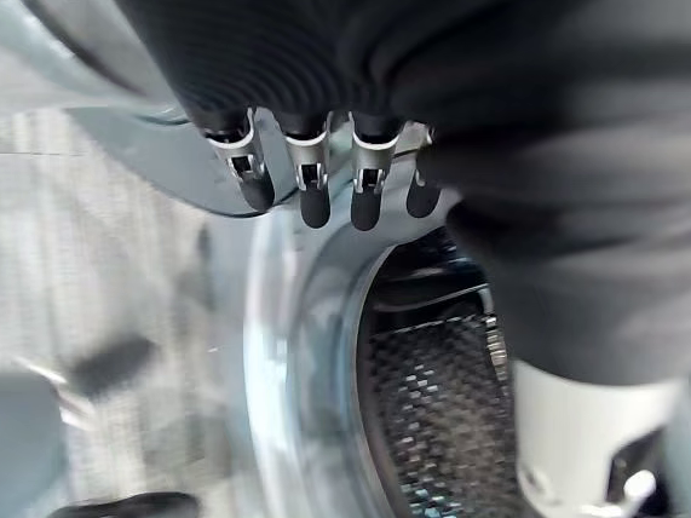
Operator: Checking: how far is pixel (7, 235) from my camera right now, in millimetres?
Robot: 477 millimetres.
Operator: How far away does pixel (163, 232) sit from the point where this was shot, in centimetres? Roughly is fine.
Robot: 56 centimetres.
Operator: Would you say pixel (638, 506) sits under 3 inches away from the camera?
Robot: No.
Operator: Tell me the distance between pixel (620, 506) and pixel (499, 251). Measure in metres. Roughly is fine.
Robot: 0.06 metres.
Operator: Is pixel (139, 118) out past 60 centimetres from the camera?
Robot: No.
